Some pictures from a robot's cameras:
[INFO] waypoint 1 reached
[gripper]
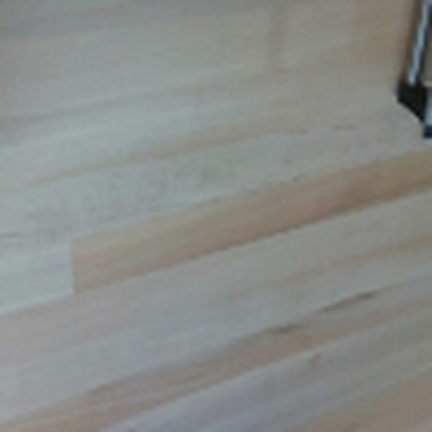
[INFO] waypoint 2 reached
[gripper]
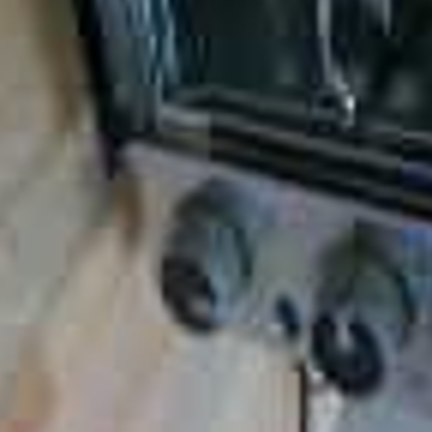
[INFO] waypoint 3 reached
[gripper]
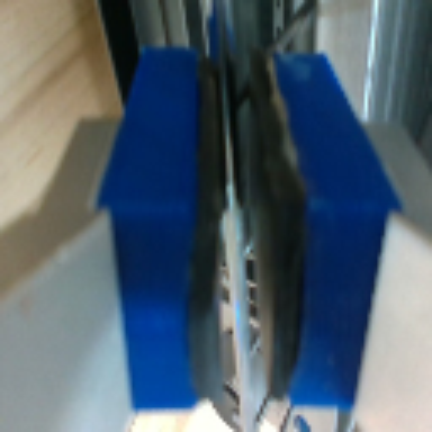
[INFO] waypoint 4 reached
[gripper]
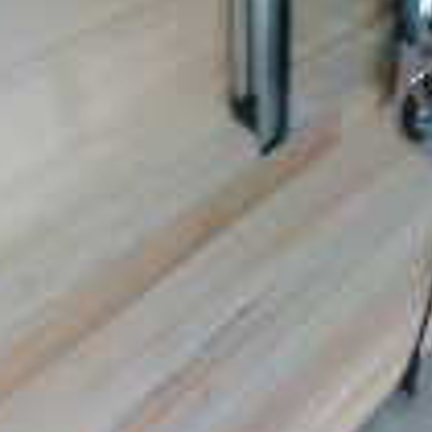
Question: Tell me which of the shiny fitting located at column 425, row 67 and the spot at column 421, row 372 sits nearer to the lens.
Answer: The shiny fitting located at column 425, row 67, it seems.

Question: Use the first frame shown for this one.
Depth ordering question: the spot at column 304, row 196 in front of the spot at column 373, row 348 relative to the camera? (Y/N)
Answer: Y

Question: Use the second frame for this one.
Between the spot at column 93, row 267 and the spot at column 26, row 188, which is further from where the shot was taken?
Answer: The spot at column 93, row 267, by depth.

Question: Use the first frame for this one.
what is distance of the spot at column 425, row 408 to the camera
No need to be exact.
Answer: I'd estimate 26 inches.

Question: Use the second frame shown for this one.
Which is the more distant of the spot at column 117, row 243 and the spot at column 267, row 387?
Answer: Farther: the spot at column 267, row 387

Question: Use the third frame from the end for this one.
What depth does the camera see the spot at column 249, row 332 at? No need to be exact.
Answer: It's 13 inches away.

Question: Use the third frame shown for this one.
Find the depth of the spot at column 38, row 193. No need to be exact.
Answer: Depth: 6 inches.

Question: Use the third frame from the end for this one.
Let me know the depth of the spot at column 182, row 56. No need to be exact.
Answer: Around 12 inches.

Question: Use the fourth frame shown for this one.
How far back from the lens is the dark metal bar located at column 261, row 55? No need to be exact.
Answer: Close to 13 inches.

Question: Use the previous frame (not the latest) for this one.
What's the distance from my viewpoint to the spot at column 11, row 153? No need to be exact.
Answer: Estimated at 6 inches.

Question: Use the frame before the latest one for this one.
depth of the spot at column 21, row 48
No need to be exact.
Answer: Around 5 inches.

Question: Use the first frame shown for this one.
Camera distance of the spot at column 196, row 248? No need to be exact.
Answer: Approximately 17 inches.

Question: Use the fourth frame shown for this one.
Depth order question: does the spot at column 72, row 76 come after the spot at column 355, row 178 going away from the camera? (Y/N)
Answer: N

